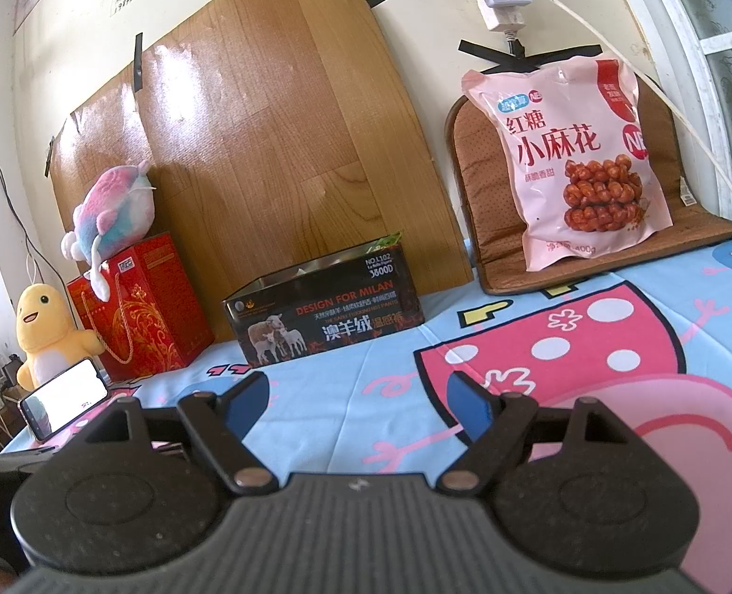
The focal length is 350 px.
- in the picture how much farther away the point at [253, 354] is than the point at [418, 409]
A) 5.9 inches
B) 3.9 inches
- A)
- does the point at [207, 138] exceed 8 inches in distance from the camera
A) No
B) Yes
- B)
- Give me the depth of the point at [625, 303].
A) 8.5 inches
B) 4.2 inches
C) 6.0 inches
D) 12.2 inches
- A)
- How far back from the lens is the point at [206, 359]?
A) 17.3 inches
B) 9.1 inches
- A)
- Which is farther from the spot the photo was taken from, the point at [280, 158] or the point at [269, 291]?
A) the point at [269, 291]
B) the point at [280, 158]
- B)
